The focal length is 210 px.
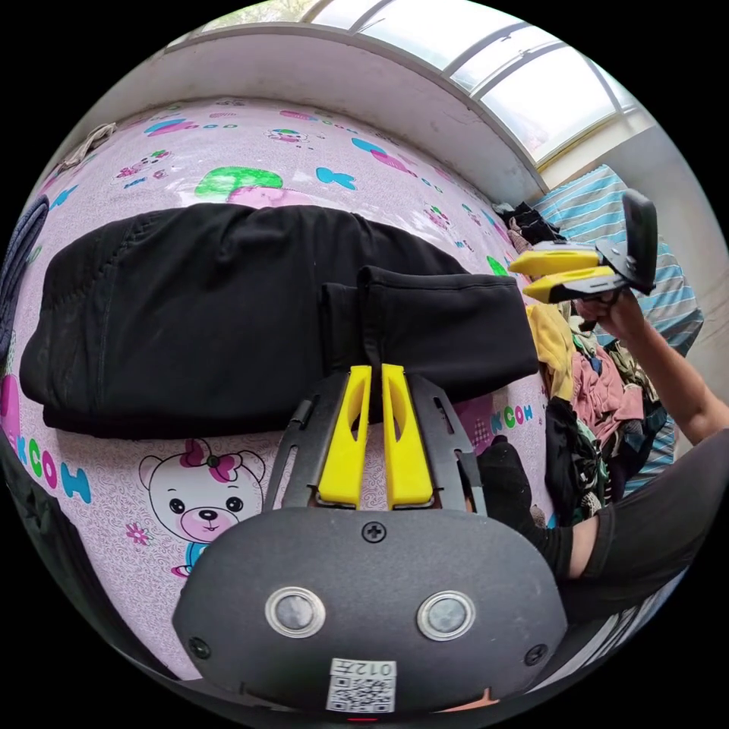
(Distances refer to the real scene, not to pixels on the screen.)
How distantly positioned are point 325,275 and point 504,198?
80.64 inches

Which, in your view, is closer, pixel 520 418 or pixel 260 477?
pixel 260 477

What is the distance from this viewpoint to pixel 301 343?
184mm

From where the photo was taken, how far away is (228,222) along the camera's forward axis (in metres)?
0.157

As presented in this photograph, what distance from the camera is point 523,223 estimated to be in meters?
0.904

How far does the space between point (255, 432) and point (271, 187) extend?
39.8 cm

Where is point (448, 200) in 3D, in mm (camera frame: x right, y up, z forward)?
(326, 668, 650)

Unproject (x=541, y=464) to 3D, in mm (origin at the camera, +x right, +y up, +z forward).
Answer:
(475, -255, 422)

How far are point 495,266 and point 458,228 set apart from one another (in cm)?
19.0

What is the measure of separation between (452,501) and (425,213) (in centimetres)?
66.0

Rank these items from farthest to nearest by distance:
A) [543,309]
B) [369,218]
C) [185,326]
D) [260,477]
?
[543,309], [369,218], [260,477], [185,326]

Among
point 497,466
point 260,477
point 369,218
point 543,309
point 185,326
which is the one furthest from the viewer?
point 543,309

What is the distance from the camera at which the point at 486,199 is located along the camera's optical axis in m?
1.179

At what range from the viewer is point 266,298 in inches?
6.89

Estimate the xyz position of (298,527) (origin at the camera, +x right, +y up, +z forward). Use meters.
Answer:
(-0.019, -0.044, 0.048)

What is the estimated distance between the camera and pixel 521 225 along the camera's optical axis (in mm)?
923

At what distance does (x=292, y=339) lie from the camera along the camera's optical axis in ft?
0.592

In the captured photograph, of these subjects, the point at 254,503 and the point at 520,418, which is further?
the point at 520,418

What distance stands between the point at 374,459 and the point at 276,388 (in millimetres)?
132

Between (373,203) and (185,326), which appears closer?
(185,326)

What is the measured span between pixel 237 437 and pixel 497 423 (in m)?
0.420

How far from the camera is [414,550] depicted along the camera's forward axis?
0.043 meters

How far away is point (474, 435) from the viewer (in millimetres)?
317
